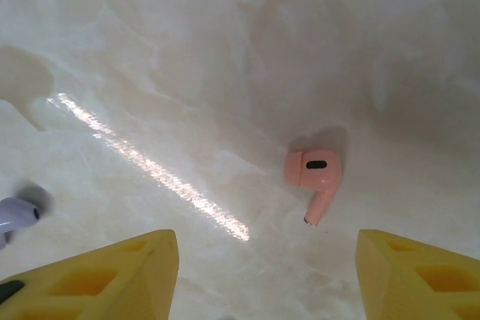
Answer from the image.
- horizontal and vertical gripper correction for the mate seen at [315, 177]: Right 17 millimeters / up 2 millimeters
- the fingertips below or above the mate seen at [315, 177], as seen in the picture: Below
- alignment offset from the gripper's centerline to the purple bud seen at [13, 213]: Left 106 millimeters / down 22 millimeters
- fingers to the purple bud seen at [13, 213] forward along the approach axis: 38 millimeters
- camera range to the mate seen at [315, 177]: 119 millimeters
